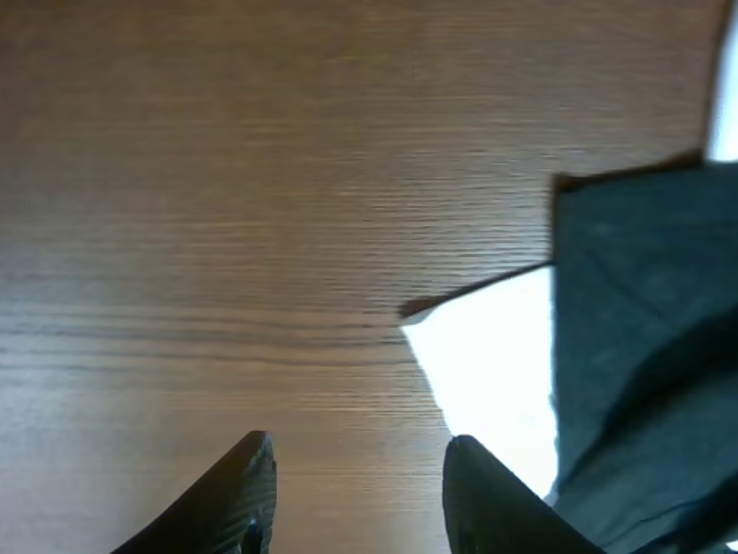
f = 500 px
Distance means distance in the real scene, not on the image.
Operator: Determine the distance from the point at [205, 96] to the point at [352, 467].
Robot: It comes to 18.9 centimetres.
Operator: Looking at this photo, what's the depth of the point at [697, 117]?
Robot: Approximately 17.7 centimetres.
Operator: Along the viewing direction, how far away is the point at [397, 210]?
Robot: Looks like 19.3 centimetres.
Operator: the point at [352, 467] or the point at [268, 37] nearer to camera
Robot: The point at [268, 37] sits closer.
Operator: what is distance of the point at [391, 83] to the camera
Robot: The point at [391, 83] sits about 17.2 centimetres away.
Operator: Is the gap between the camera and the point at [205, 96] smaller than 7 centimetres? (Y/N)
Robot: N.
Operator: How far away from the viewer does the point at [646, 146] sit?
Robot: Depth: 18.2 centimetres.
Operator: Estimate the distance that separates the point at [397, 210] and the point at [268, 37].
Robot: Estimated: 7.5 centimetres.
